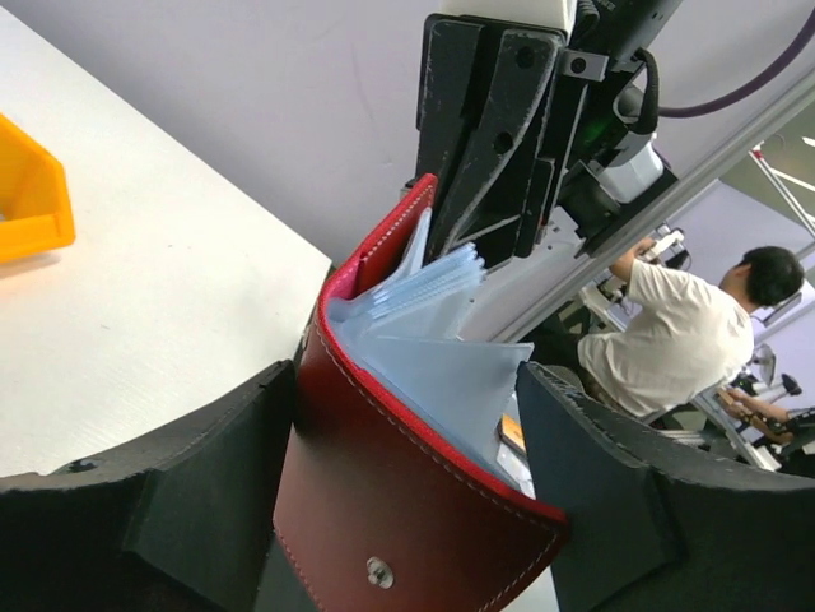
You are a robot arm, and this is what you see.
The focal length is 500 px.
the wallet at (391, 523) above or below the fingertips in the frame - Below.
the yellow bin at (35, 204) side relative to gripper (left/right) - Left.
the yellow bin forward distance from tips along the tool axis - 25 cm.
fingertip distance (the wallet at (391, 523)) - 5 cm.
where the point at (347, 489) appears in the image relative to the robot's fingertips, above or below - Below.
